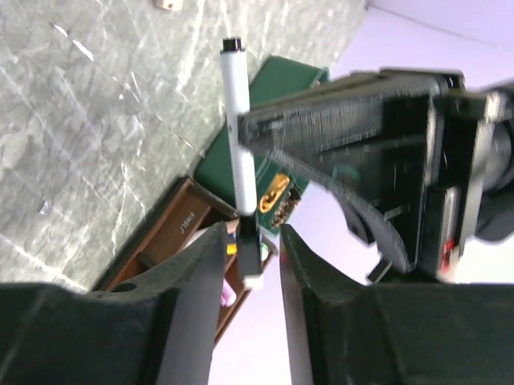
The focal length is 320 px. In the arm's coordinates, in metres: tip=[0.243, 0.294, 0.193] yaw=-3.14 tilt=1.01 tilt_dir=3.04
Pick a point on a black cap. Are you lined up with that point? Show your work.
Black cap: at (233, 44)
Spot straight below the gripper: (251, 230)
Error right in the image ≈ 0.032 m, ignoring height (the point only appears left of the landing spot because of the viewpoint)
Error up in the image ≈ 0.068 m
Image right, in the arm's axes = (cos(yaw), sin(yaw)) = (cos(-3.14), sin(-3.14)) = (-1.000, -0.002)
Image up, in the arm's axes = (-sin(yaw), cos(yaw)) = (0.002, -1.000)
Move = error right × image right + error up × image up = 0.032 × (-1.000, -0.002) + 0.068 × (0.002, -1.000) = (-0.032, -0.068) m
Target = tip + move = (0.243, 0.294) + (-0.032, -0.068) = (0.211, 0.226) m
Distance to move = √((-0.032)² + (-0.068)²) = 0.075 m
Lined up (within 0.02 m)? 0.075 ≥ 0.02, so no
